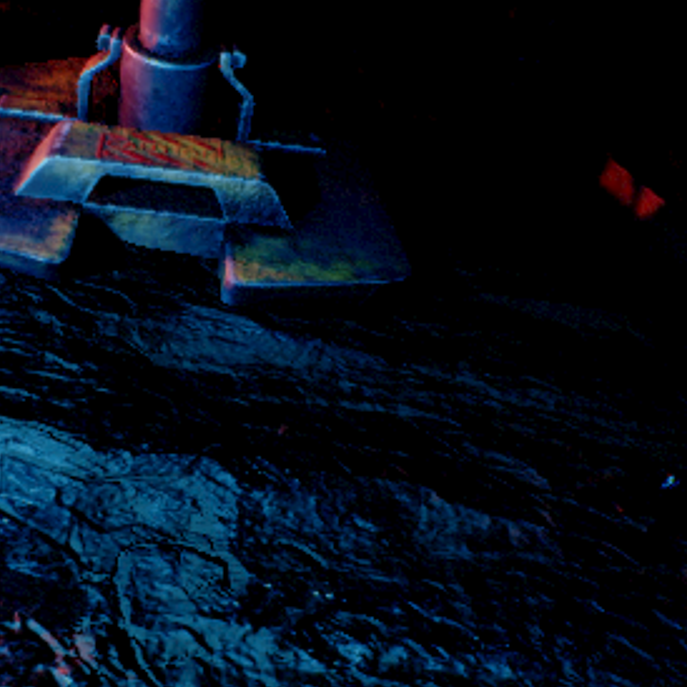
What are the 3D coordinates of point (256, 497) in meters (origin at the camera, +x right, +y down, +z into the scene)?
(-0.21, 0.37, 1.90)

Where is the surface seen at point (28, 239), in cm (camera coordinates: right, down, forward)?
(-96, -32, 233)

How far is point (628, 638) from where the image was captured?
188 cm

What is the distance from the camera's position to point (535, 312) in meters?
3.05

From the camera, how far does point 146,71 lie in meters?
2.98

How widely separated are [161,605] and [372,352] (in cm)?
118

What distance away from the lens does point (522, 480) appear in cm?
225

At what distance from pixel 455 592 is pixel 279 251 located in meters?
1.24

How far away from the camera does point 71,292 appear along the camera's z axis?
238cm

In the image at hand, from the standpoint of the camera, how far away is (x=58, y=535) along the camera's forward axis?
5.46ft

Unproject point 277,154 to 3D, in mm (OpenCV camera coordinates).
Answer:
(-292, -765, 3337)

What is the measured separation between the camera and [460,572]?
74.9 inches

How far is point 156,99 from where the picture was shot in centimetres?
305

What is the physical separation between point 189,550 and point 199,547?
0.02m

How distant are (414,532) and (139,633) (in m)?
0.73

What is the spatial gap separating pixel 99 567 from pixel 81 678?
0.87 feet

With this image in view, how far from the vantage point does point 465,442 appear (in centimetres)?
233
